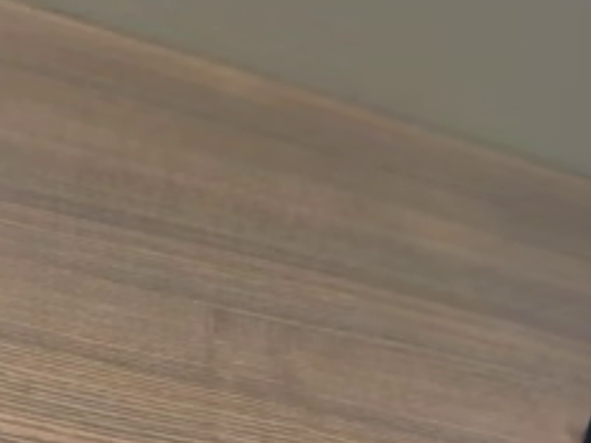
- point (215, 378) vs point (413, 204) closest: point (215, 378)
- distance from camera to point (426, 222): 545 mm
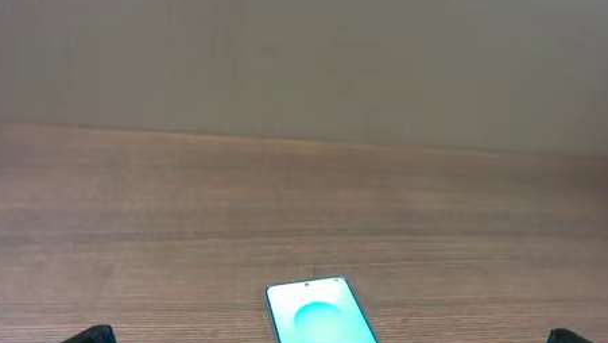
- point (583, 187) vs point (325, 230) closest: point (325, 230)
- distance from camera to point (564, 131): 675 mm
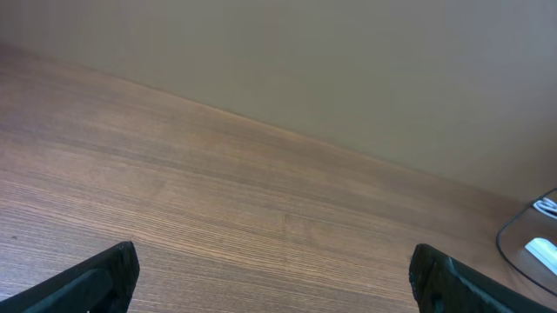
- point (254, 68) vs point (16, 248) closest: point (16, 248)
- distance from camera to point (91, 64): 558 mm
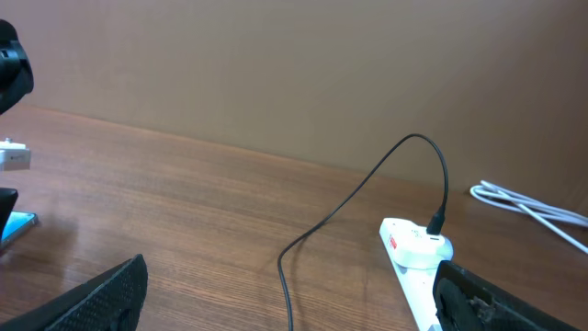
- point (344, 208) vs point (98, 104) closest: point (344, 208)
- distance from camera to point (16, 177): 426 mm
